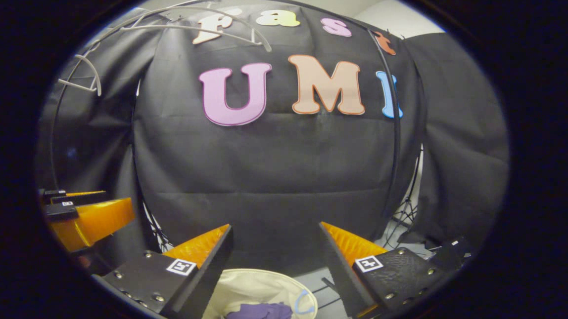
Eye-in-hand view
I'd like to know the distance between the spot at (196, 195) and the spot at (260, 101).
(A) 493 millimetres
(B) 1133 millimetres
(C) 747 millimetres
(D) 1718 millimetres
A
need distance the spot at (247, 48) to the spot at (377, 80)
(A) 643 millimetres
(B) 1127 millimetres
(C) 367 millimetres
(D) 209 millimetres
A
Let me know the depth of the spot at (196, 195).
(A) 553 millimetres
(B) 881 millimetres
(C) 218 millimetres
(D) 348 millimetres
A
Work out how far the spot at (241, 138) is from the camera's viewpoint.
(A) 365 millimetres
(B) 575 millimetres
B
